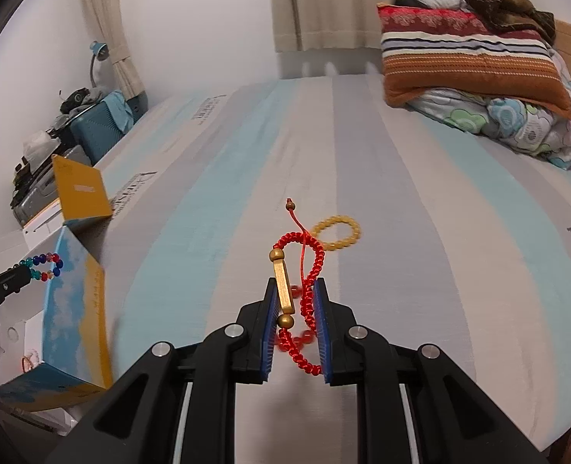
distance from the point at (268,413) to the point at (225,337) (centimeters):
17
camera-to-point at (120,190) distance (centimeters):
55
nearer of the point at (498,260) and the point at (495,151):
point at (498,260)
